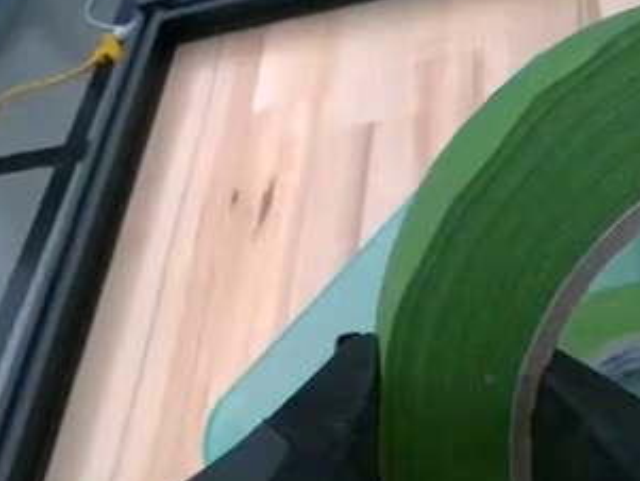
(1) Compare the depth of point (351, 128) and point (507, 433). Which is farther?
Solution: point (351, 128)
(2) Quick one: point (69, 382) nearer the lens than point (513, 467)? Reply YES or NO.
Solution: NO
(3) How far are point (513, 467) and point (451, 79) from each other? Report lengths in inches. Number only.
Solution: 10.6
